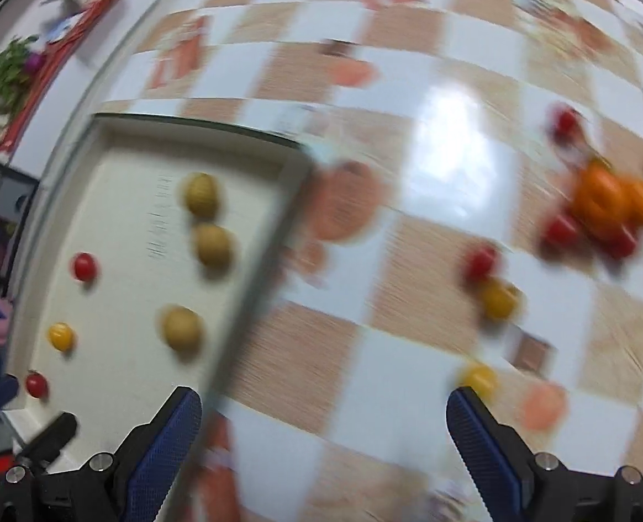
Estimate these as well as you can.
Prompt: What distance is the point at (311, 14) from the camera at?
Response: Roughly 24.2 cm

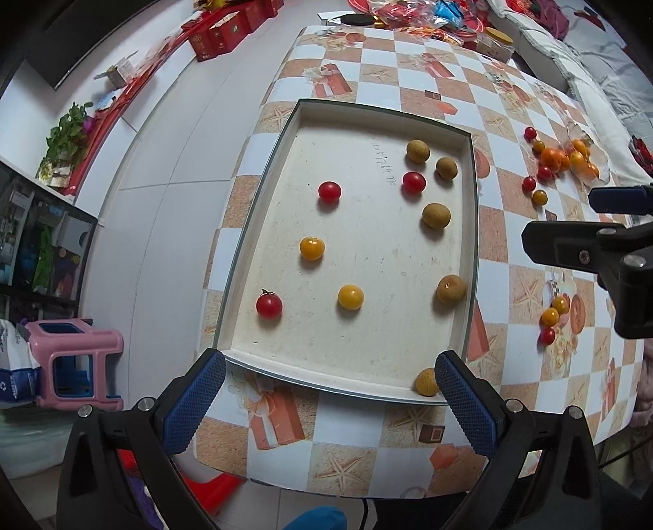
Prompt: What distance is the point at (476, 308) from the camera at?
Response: Roughly 21.9 cm

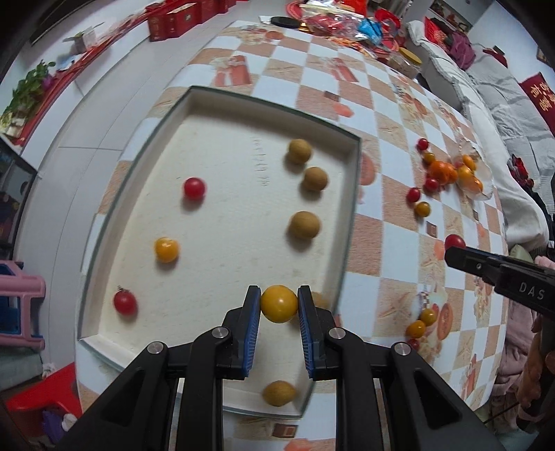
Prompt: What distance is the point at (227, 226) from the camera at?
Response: Roughly 18.8 cm

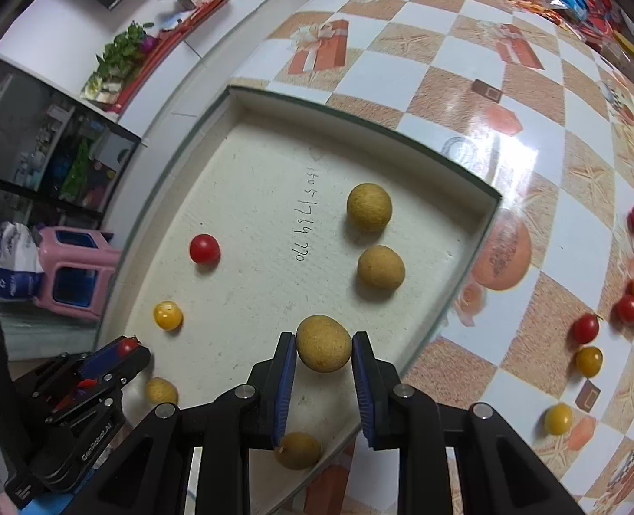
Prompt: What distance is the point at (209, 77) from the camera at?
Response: Roughly 109.4 cm

